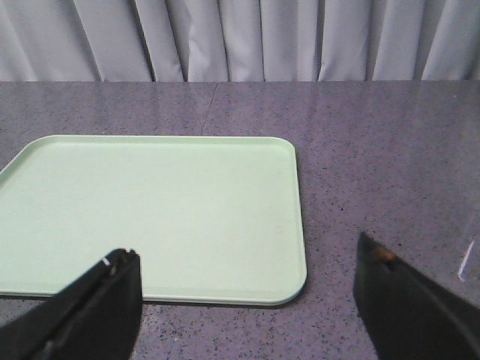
(1) How far is the flat green tray at <150, 211> from where the fingertips are? Answer in a sentence.
Solution: The flat green tray at <150, 211> lies roughly 32.1 cm from the fingertips.
